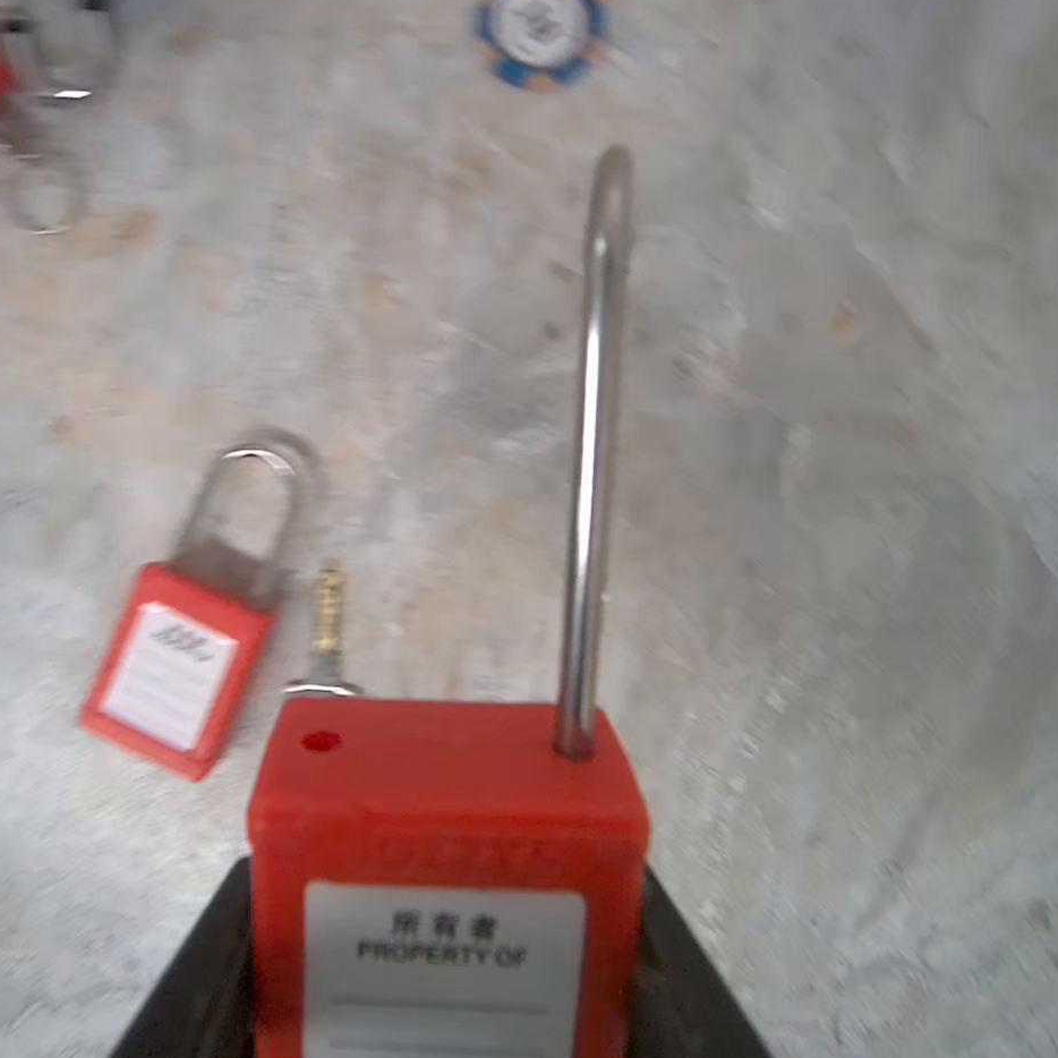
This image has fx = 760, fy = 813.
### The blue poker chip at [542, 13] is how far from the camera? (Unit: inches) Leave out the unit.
9.4

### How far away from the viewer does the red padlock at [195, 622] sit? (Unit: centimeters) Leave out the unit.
21.0

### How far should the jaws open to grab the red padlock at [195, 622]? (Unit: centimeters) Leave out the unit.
3.9

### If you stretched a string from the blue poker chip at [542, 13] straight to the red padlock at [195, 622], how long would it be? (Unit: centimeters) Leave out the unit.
20.2

